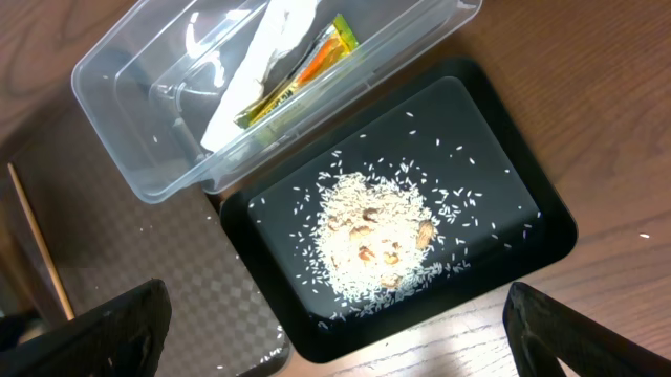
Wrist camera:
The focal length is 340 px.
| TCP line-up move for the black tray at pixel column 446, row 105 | 10 centimetres to the right and 1 centimetre up |
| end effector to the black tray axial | 24 centimetres |
